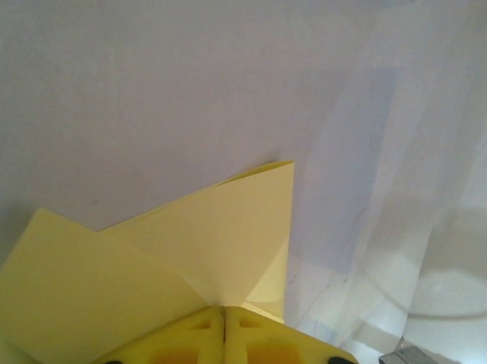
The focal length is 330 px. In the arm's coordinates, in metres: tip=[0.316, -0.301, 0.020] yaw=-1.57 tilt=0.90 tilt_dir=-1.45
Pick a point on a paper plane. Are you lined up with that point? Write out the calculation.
Paper plane: pixel (203, 244)
Spot straight below the gripper: (214, 318)
Gap right in the picture ≈ -0.005 m
Gap up in the picture ≈ 0.027 m
Picture right, in the arm's axes = (cos(yaw), sin(yaw)) = (cos(-1.57), sin(-1.57)) = (0.001, -1.000)
Picture up, in the arm's axes = (-sin(yaw), cos(yaw)) = (1.000, 0.001)
Move = gap right * picture right + gap up * picture up = -0.005 * (0.001, -1.000) + 0.027 * (1.000, 0.001) = (0.027, 0.005) m
Target = tip + move = (0.316, -0.301) + (0.027, 0.005) = (0.343, -0.296) m
Length of the move = sqrt(0.027^2 + 0.005^2) = 0.027 m
Lined up (within 0.02 m)? 0.027 >= 0.02, so no
